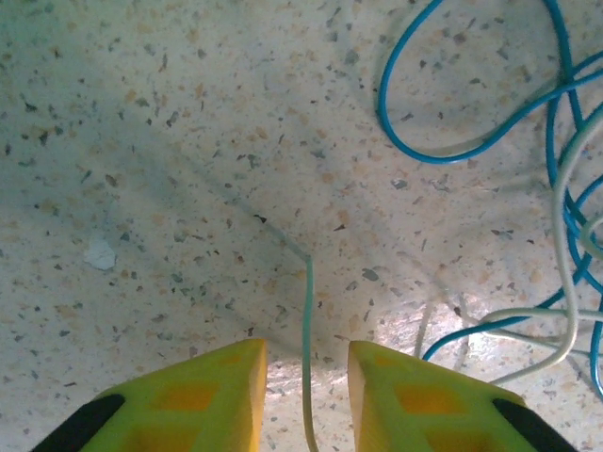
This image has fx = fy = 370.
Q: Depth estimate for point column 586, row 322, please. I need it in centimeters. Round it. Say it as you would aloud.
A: eleven centimetres
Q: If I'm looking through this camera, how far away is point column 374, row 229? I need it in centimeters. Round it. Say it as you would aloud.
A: ten centimetres
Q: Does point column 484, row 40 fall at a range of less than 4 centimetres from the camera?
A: no
